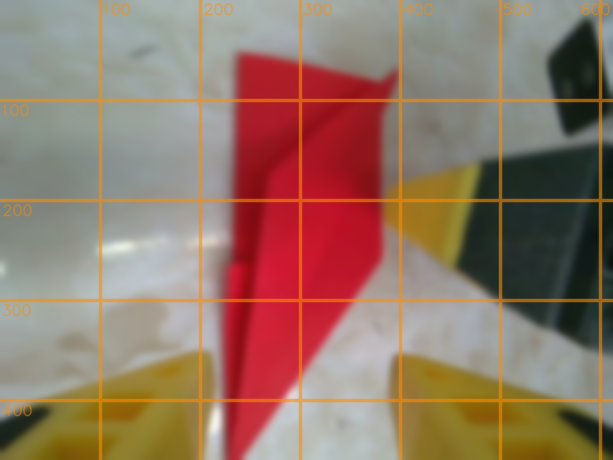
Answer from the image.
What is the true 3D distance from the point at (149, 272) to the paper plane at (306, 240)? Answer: 7.6 cm
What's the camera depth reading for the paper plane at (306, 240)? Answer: 19.1 cm
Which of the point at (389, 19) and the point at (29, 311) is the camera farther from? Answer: the point at (389, 19)
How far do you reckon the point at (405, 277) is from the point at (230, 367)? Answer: 12.1 cm
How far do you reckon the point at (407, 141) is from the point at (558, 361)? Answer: 27.7 cm
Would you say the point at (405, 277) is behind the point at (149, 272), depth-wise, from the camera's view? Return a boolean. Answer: true
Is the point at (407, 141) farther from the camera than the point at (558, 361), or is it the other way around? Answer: the point at (558, 361)
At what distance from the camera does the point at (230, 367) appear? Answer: 17.0 cm
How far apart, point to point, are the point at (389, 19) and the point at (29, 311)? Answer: 23.5 cm
